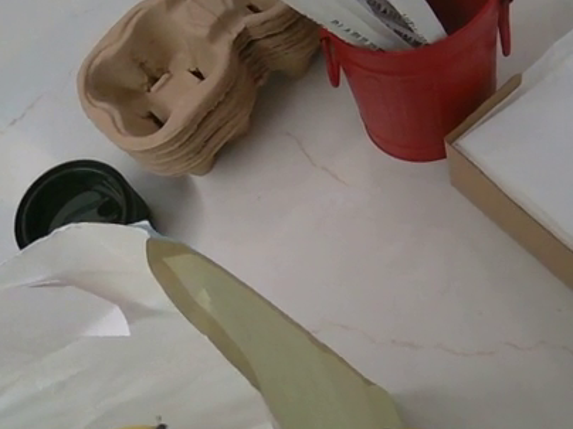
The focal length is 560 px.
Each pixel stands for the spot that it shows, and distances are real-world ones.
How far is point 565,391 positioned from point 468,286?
79 mm

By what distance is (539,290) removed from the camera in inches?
13.05

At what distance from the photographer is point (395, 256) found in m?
0.368

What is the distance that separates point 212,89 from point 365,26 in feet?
0.387

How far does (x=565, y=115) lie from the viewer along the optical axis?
0.324 m

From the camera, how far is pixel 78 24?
57.6 cm

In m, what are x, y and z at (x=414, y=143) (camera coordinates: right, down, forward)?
(0.083, -0.046, 0.370)

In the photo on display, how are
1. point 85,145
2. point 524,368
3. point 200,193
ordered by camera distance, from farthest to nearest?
1. point 85,145
2. point 200,193
3. point 524,368

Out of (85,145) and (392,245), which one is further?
(85,145)

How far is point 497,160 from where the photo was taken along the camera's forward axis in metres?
0.321

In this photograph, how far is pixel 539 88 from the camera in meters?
0.337

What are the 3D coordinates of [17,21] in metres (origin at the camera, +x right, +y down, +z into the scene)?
(-0.296, -0.212, 0.614)

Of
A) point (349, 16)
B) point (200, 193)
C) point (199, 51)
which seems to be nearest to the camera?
point (349, 16)

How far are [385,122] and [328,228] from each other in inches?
3.22

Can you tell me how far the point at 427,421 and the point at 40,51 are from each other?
0.516m

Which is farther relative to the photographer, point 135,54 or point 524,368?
point 135,54

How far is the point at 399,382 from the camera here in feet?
1.095

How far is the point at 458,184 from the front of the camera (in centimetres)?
36.4

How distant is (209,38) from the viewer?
0.380 m

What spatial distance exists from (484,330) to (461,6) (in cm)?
19.8

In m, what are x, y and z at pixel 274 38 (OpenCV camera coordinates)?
(-0.008, -0.118, 0.385)

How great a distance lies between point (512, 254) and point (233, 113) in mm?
203

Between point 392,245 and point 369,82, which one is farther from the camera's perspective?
point 392,245
